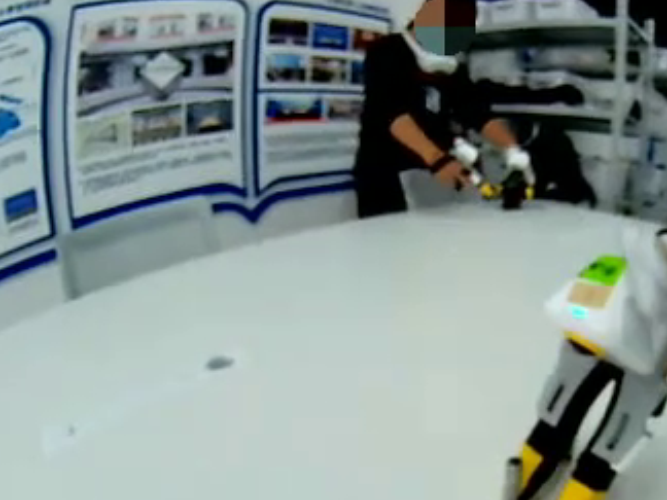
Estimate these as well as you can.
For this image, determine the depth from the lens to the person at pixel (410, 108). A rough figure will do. 146 cm.
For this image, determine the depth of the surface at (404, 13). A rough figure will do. 271 cm.
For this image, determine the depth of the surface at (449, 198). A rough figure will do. 168 cm.
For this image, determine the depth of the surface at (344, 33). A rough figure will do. 251 cm.
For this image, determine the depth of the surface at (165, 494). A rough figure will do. 31 cm.
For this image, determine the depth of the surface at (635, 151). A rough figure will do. 235 cm.
